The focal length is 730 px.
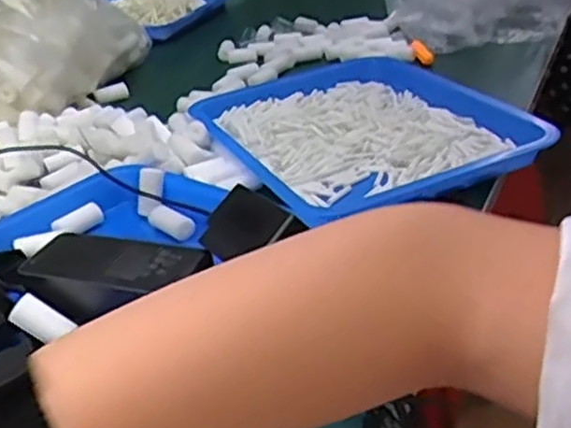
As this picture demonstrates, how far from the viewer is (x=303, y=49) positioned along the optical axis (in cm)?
98.4

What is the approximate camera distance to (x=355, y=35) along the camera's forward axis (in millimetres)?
1010

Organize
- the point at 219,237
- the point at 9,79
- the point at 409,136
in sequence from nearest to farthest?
the point at 219,237, the point at 409,136, the point at 9,79

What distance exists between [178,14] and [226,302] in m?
1.034

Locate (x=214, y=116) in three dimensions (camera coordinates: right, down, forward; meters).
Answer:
(-0.076, -0.104, 0.781)

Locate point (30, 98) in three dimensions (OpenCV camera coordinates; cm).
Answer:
(-28.0, -12.7, 80.9)

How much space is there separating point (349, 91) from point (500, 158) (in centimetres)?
22.9

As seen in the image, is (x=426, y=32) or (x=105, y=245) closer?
(x=105, y=245)

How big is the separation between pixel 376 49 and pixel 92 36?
35.8 centimetres

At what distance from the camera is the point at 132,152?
2.395 feet

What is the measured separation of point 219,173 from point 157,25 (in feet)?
1.909

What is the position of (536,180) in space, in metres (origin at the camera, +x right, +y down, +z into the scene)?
(0.440, -0.058, 1.260)

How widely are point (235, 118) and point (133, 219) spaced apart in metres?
0.187

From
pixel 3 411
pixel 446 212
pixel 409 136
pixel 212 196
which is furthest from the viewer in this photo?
pixel 409 136

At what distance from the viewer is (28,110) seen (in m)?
0.801

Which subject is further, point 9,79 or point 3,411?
point 9,79

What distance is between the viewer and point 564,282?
0.210 m

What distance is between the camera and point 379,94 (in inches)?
31.29

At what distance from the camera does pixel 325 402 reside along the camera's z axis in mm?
253

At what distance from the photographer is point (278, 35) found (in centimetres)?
105.3

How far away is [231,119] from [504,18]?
46.7 centimetres

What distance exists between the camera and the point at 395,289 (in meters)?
0.244
